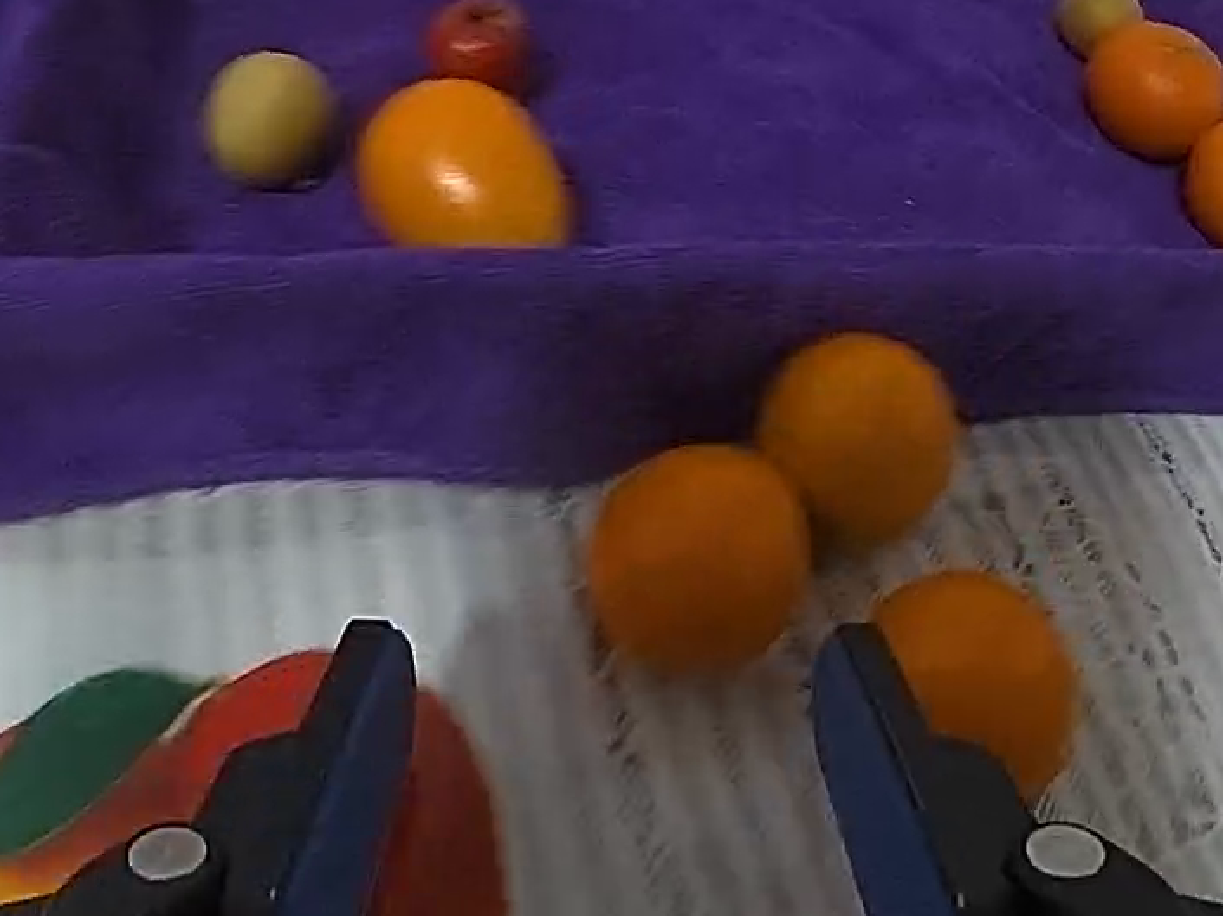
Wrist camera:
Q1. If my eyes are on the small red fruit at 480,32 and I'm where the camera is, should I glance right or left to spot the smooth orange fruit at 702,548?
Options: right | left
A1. right

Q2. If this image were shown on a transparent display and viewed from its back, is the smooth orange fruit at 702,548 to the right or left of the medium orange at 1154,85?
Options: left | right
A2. right

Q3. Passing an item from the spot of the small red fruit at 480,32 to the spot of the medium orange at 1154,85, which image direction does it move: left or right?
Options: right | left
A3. right

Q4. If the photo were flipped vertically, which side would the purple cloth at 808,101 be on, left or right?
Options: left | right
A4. right

